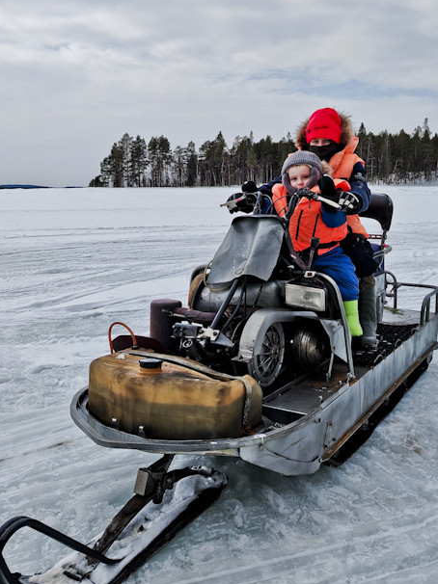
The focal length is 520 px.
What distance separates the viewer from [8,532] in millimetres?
1943

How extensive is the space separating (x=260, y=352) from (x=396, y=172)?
64.6 meters

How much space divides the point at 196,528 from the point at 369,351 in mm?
2006

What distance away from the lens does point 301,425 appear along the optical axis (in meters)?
2.64

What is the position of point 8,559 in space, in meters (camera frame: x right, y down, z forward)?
(-1.01, 1.29, 2.54)

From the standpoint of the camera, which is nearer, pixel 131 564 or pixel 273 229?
pixel 131 564

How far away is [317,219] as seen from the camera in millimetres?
3637

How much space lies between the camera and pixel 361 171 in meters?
3.91

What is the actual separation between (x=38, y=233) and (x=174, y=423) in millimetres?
13023

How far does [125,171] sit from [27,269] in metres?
59.9

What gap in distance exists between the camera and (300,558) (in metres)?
2.52

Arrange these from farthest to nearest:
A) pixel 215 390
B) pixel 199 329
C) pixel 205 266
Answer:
pixel 205 266 → pixel 199 329 → pixel 215 390

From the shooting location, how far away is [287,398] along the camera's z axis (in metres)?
3.06

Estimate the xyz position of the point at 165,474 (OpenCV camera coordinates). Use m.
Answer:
(-0.27, 0.93, 2.67)

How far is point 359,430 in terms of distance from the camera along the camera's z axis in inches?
144

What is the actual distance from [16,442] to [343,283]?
2.49 m

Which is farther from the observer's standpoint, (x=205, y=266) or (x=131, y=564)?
(x=205, y=266)

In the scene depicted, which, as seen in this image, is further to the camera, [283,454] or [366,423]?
[366,423]

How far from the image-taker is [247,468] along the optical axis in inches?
127

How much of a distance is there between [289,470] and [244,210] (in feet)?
7.02

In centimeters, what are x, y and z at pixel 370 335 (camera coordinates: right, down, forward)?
(121, 35, 414)

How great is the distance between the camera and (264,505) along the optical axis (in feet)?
9.51

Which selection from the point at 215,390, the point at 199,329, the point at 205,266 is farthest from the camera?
the point at 205,266
